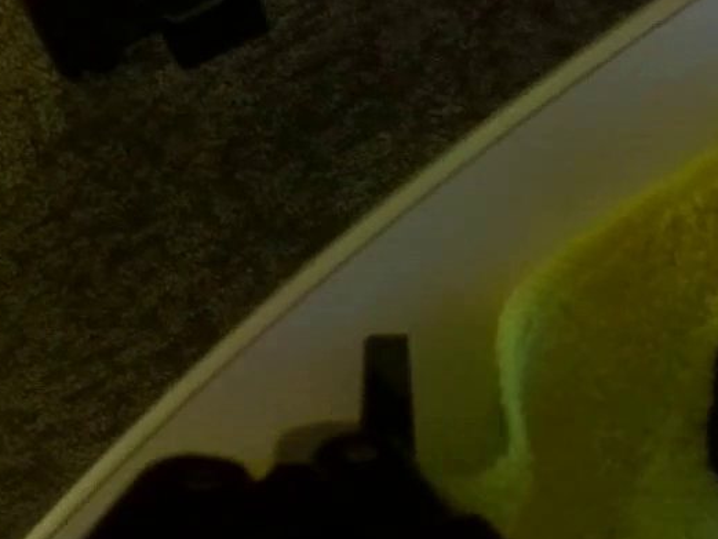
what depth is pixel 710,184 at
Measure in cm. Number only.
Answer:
16.6
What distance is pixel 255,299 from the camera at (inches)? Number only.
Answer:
38.6
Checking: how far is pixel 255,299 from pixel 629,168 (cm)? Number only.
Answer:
82.4
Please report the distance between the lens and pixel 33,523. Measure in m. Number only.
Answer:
1.029
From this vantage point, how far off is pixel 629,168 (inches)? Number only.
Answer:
6.8
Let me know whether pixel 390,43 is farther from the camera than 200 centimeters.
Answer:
No
